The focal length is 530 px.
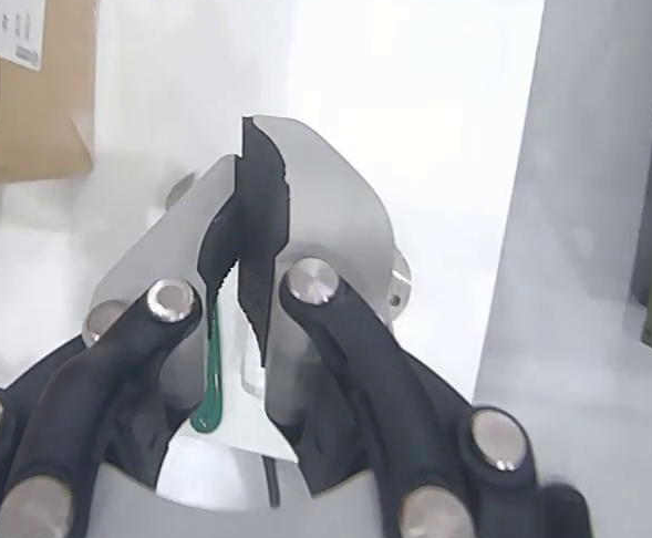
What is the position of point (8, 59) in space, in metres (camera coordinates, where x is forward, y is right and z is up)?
(0.192, -0.133, 0.084)

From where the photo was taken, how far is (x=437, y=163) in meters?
0.309

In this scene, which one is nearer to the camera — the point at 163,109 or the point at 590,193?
the point at 163,109

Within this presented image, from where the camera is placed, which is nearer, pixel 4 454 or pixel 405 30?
pixel 4 454

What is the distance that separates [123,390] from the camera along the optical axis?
0.076m

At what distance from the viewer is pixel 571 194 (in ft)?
3.093

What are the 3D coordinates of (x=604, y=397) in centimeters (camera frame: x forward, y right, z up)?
(100.2, 46.2, -21.5)

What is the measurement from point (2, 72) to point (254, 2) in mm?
157

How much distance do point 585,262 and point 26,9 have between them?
37.51 inches

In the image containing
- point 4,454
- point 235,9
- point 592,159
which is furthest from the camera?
point 592,159

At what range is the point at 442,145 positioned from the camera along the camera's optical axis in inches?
12.07

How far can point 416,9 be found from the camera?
0.958 feet

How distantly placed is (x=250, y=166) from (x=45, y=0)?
181 millimetres

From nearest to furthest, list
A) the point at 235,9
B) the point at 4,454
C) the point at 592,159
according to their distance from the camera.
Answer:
the point at 4,454 < the point at 235,9 < the point at 592,159

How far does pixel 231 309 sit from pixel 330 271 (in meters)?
0.245

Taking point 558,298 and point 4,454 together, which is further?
point 558,298

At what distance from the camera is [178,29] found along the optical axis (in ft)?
0.962

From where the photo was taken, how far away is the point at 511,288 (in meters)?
0.970

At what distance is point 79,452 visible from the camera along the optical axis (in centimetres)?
6.6

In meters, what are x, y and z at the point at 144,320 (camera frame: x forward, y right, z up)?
(0.082, -0.029, -0.008)

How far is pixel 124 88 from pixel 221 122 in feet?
0.215

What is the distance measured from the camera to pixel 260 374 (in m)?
0.335

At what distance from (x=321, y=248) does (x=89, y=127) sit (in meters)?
0.256
